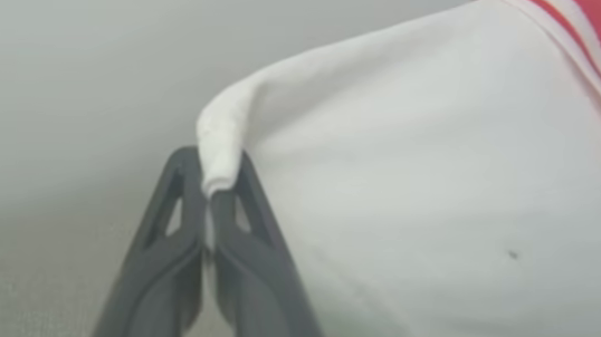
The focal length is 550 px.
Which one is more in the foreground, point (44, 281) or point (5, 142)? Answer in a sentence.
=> Point (44, 281) is nearer the lens.
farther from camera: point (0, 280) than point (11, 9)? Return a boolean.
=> false
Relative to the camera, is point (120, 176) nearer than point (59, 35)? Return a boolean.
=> false
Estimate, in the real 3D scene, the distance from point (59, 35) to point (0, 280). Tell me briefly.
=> 24.6 cm
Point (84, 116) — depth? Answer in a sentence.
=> The camera is 56.1 cm from point (84, 116).
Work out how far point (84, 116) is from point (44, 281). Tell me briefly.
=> 23.2 cm or so.
